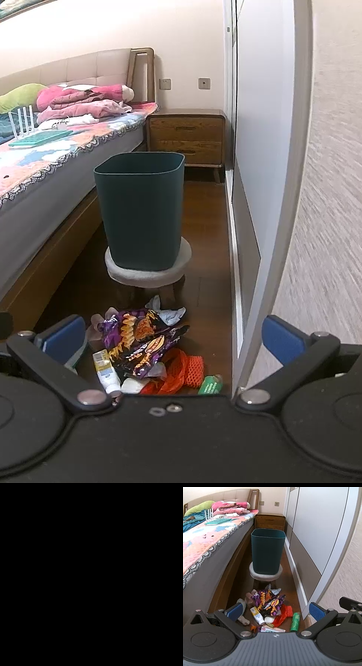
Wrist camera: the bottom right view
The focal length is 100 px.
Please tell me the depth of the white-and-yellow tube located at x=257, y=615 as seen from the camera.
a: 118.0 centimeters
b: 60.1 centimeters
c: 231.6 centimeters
b
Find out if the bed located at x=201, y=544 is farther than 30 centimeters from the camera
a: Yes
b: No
a
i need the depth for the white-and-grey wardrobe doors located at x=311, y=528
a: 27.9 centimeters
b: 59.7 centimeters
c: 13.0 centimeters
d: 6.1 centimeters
b
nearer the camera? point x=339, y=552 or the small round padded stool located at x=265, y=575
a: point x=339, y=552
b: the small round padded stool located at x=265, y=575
a
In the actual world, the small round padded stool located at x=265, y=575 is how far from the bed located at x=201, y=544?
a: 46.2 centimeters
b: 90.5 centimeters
a
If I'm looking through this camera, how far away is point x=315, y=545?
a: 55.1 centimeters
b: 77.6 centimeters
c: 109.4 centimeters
a
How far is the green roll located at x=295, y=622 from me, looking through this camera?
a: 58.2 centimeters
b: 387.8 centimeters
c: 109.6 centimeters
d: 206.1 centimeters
a
